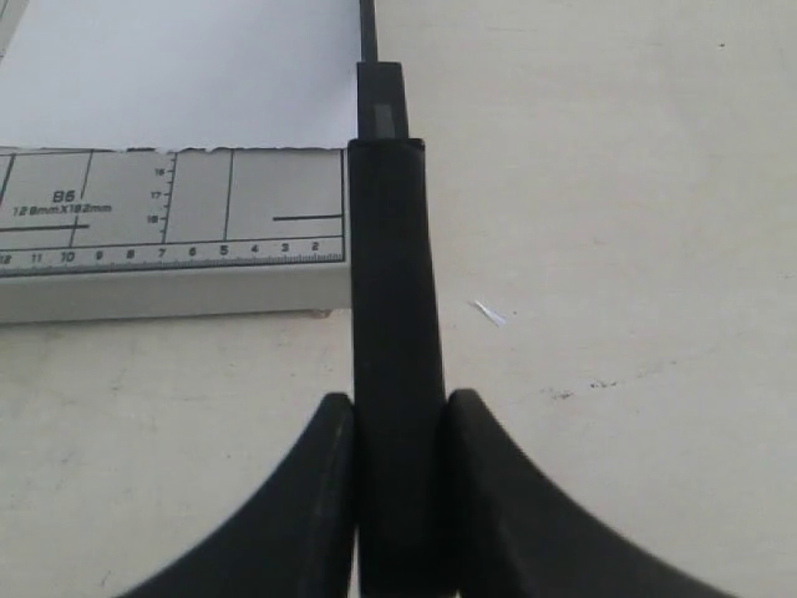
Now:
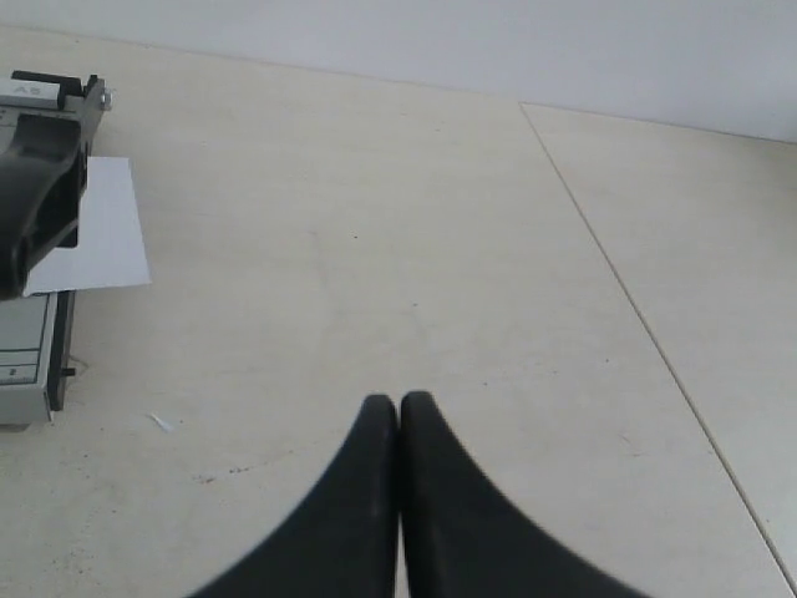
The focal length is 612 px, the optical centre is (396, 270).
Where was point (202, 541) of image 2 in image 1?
[567, 480]
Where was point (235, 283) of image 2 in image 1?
[558, 122]
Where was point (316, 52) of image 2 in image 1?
out of view
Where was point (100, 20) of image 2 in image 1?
out of view
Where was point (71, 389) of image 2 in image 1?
hidden
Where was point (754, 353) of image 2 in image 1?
out of view
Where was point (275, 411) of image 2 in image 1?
[640, 303]
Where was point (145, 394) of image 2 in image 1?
[463, 274]
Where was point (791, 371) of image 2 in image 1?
out of view
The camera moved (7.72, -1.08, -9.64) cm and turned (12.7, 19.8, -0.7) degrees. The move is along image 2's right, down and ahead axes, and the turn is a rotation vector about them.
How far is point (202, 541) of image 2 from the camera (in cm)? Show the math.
Match in image 1: (567, 480)
Lens distortion: small
Without the rotation = (567, 480) rotated by (-12.7, -19.8, 0.7) degrees = (353, 638)
Shift in x = 353 - 202 = 151 px
Pixels from centre = 353 - 396 = -43 px
Depth = (focal length × move right - pixels from centre × move ahead) / shift = (612 × 7.72 - (-43) × (-9.64)) / 151 = (4724.64 - 414.52) / 151 = 4310.12 / 151 = 28.5 cm
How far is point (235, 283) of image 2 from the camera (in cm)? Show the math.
Match in image 1: (558, 122)
Lens distortion: small
Without the rotation = (558, 122) rotated by (-12.7, -19.8, 0.7) degrees = (341, 265)
Shift in x = 341 - 235 = 106 px
Pixels from centre = 341 - 396 = -55 px
Depth = (focal length × move right - pixels from centre × move ahead) / shift = (612 × 7.72 - (-55) × (-9.64)) / 106 = (4724.64 - 530.2) / 106 = 4194.44 / 106 = 39.6 cm
